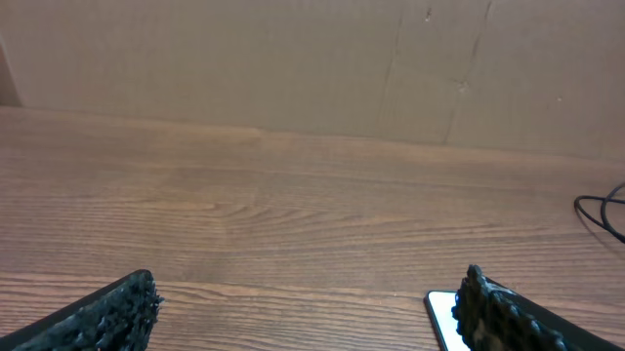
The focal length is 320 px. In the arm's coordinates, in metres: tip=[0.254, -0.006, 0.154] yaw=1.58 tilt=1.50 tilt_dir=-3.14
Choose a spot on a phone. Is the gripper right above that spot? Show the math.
Phone: pixel (439, 298)
Where the gripper would land: below the image
Gap right in the image: about 0.140 m
Gap up in the image: about 0.136 m
Image right, in the arm's axes = (cos(yaw), sin(yaw)) = (cos(1.58), sin(1.58)) = (-0.009, 1.000)
Image up, in the arm's axes = (-sin(yaw), cos(yaw)) = (-1.000, -0.009)
Move = gap right * image right + gap up * image up = 0.140 * (-0.009, 1.000) + 0.136 * (-1.000, -0.009) = (-0.137, 0.139) m
New position = tip + move = (0.254, -0.006) + (-0.137, 0.139) = (0.117, 0.133) m
Length of the move = sqrt((-0.137)^2 + 0.139^2) = 0.195 m
Lined up (within 0.02 m)? 0.195 >= 0.02, so no
